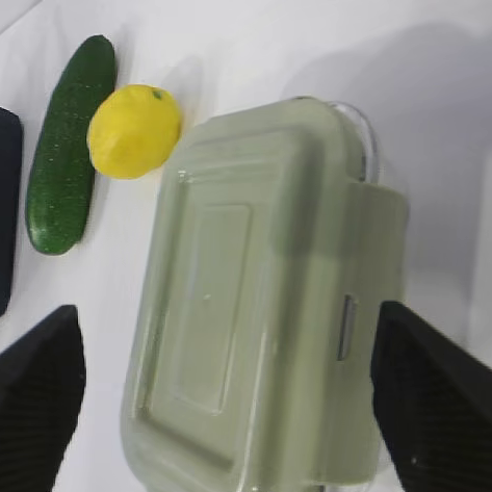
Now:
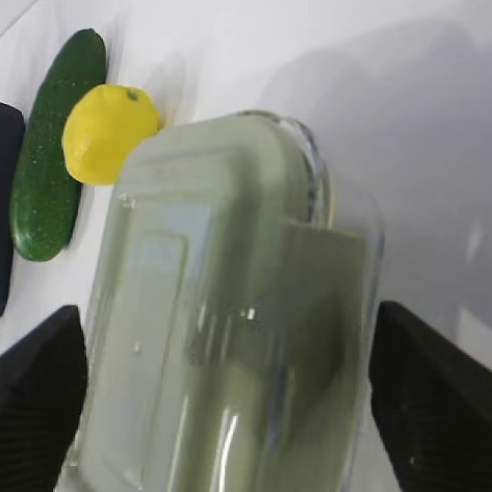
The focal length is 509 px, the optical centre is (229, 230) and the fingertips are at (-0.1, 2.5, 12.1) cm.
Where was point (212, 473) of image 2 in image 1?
[293, 391]
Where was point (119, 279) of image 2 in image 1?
[181, 246]
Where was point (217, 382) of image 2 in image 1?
[294, 313]
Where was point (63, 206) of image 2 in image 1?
[78, 202]
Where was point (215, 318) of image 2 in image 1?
[289, 263]
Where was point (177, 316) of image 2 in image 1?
[247, 267]
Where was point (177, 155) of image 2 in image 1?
[238, 136]
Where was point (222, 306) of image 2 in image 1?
[294, 252]
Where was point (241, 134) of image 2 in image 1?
[301, 114]
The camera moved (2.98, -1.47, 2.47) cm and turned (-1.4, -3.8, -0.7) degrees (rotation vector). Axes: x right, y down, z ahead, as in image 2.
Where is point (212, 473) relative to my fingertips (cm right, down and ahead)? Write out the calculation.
Same point in image 1: (293, 391)
Lens distortion: small
Corrected for the turn = (293, 391) rotated by (1.4, 3.8, 0.7) degrees = (325, 380)
Disparity in x = 325 − 212 = 113 px
Pixels from centre = 325 − 229 = 96 px
Depth = (focal length × move right − pixels from centre × move ahead) / disparity = (509 × 2.98 − 96 × 2.47) / 113 = (1516.82 − 237.12) / 113 = 1279.7 / 113 = 11.3 cm
Right of the camera = (x − centre x) × depth / focal length = (212 − 229) × 11.3 / 509 = -0.4 cm
Down from the camera = (y − centre y) × depth / focal length = (473 − 230) × 11.3 / 509 = 5.4 cm
Offset = (right, down, depth) − fingertips = (-0.4, 5.4, 11.3) − (-0.1, 2.5, 12.1) = (-0.3, 2.9, -0.8) cm
Between the fingers? no
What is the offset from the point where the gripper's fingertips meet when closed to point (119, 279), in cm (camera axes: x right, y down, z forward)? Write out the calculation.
Same point in image 1: (181, 246)
Lens distortion: small
Corrected for the turn = (181, 246) rotated by (1.4, 3.8, 0.7) degrees = (215, 233)
Disparity in x = 215 − 119 = 96 px
Pixels from centre = 215 − 229 = -14 px
Depth = (focal length × move right − pixels from centre × move ahead) / disparity = (509 × 2.98 − (-14) × 2.47) / 96 = (1516.82 − (-34.58)) / 96 = 1551.4 / 96 = 16.2 cm
Right of the camera = (x − centre x) × depth / focal length = (119 − 229) × 16.2 / 509 = -3.5 cm
Down from the camera = (y − centre y) × depth / focal length = (279 − 230) × 16.2 / 509 = 1.6 cm
Offset = (right, down, depth) − fingertips = (-3.5, 1.6, 16.2) − (-0.1, 2.5, 12.1) = (-3.4, -0.9, 4.1) cm
Between the fingers? no
